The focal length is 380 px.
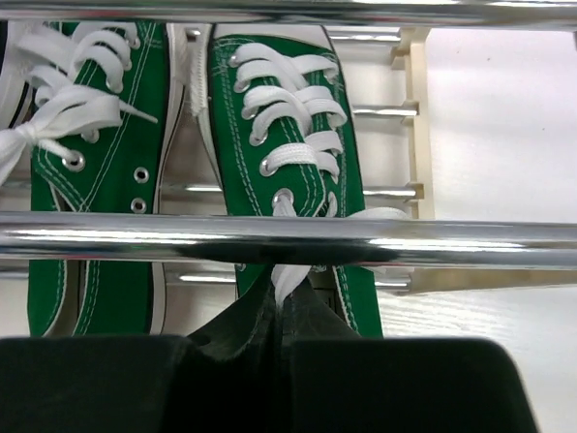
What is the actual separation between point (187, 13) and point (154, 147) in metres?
0.087

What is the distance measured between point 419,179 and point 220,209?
0.134 metres

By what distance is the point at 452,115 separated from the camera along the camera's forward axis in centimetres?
28.5

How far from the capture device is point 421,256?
0.099 m

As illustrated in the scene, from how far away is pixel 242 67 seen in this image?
0.524 ft

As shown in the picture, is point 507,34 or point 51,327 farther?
point 507,34

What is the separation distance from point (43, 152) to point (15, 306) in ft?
0.556

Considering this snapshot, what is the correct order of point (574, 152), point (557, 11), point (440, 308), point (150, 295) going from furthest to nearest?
point (574, 152) > point (440, 308) > point (150, 295) > point (557, 11)

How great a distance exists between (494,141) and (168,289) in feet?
0.841

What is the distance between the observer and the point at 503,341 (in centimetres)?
24.8

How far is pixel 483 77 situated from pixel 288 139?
8.67 inches

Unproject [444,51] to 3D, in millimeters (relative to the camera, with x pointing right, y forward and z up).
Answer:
(123, 297, 130)

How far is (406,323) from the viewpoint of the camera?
25.3 cm

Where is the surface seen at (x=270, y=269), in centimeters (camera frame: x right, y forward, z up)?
(-0.6, 12.6, -1.7)

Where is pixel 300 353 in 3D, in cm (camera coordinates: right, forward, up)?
(0.1, 3.4, -1.2)

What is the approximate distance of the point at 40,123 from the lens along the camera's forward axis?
142 millimetres

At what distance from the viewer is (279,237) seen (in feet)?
0.326

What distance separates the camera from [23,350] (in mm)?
35

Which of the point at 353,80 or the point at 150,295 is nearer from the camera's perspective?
the point at 150,295

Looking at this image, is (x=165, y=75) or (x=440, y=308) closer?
(x=165, y=75)

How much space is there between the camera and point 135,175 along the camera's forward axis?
0.569ft

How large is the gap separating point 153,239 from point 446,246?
0.248 feet

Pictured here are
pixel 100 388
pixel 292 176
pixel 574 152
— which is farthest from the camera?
pixel 574 152
